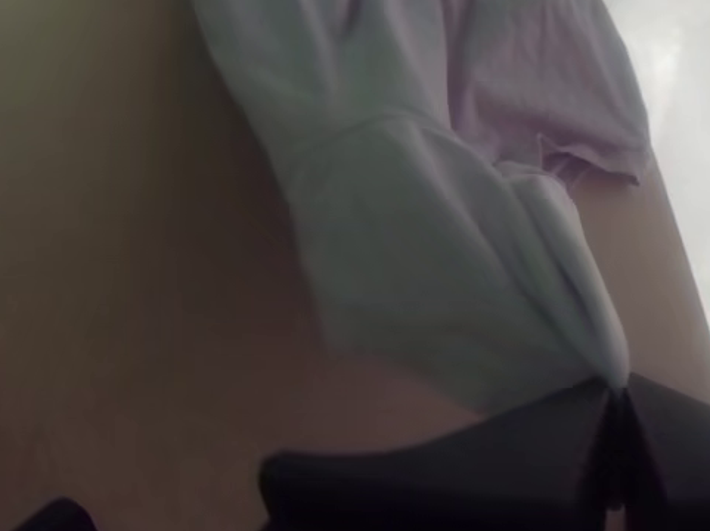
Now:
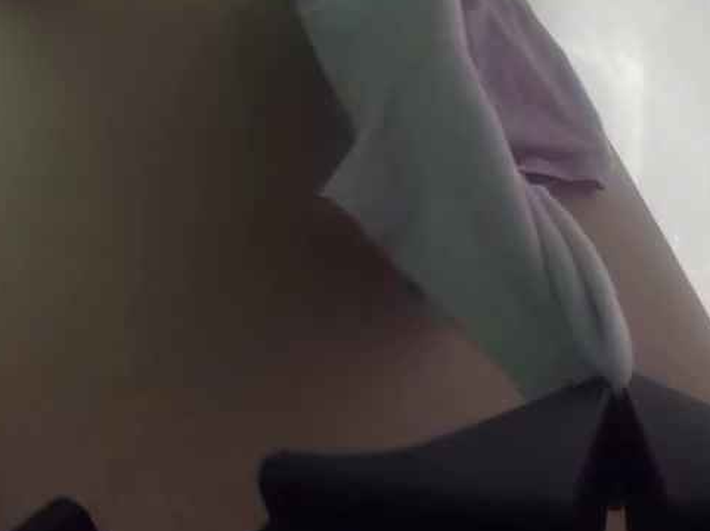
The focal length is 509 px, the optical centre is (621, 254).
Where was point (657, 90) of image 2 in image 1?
[690, 89]
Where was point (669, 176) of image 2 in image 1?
[684, 175]
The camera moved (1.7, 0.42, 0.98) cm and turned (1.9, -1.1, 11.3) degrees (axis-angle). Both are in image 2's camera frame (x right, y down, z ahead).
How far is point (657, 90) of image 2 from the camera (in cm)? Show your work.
Same point in image 1: (690, 89)
Lens distortion: too large to triangulate
Depth ≈ 76.0 cm
